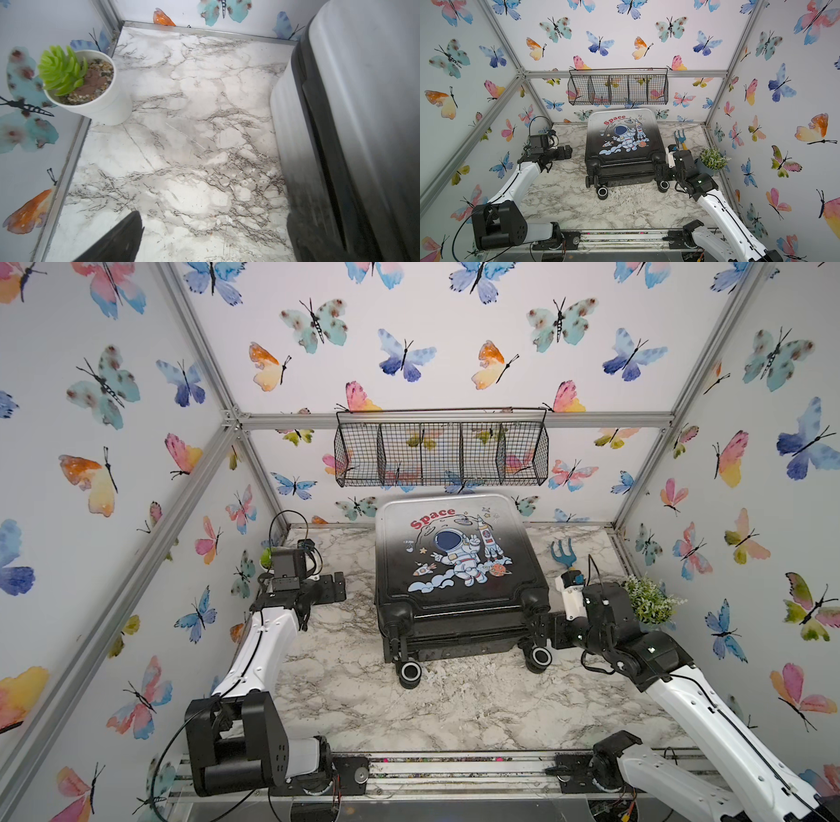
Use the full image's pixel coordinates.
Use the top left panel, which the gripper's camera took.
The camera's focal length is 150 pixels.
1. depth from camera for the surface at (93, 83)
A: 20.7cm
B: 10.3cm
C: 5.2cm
A: 20.7cm
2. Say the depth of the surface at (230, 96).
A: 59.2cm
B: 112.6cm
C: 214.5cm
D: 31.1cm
D: 31.1cm
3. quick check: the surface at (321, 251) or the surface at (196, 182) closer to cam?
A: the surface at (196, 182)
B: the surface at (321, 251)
B: the surface at (321, 251)
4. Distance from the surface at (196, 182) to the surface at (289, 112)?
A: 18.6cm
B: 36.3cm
A: 18.6cm
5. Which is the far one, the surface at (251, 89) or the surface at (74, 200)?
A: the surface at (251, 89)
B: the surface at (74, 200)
A: the surface at (251, 89)
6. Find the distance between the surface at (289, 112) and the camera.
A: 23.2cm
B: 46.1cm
A: 23.2cm
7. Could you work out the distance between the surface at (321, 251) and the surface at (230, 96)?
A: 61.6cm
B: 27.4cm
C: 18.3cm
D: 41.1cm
B: 27.4cm
